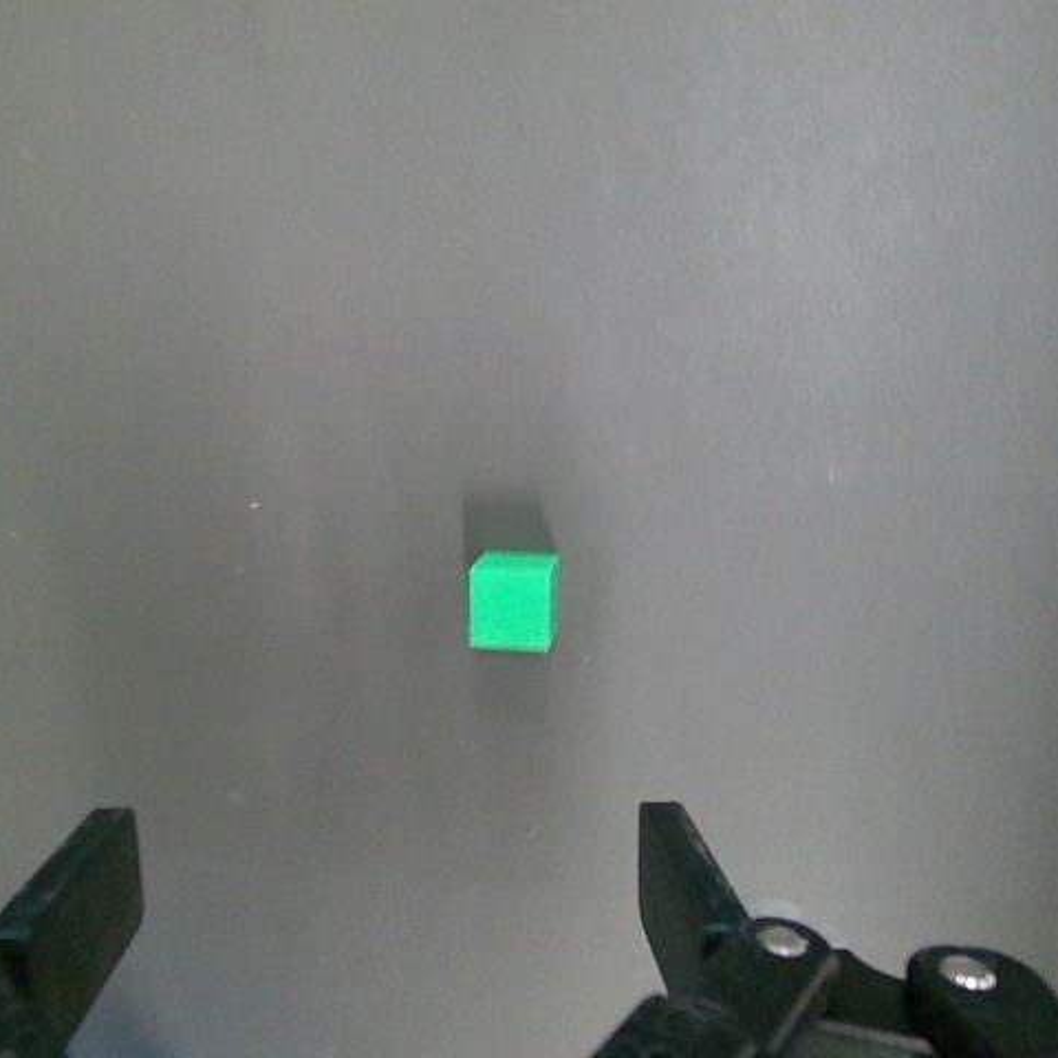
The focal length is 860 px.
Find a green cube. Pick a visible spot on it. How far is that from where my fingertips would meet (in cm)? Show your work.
Where the fingertips would meet: at (391, 861), depth ≈ 16.4 cm
Green cube: at (514, 585), depth ≈ 37.4 cm
Forward = object depth − fingertip depth = 37.4 − 16.4 = 21.0 cm
Right of the fingertips ≈ 4.0 cm
Down from the fingertips ≈ -4.2 cm
Total distance = √(forward² + right² + down²) = √(21.0² + 4.0² + (-4.2)²) = 21.8 cm
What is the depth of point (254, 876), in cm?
47.0
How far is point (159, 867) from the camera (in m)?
0.482
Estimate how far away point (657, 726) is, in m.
0.407
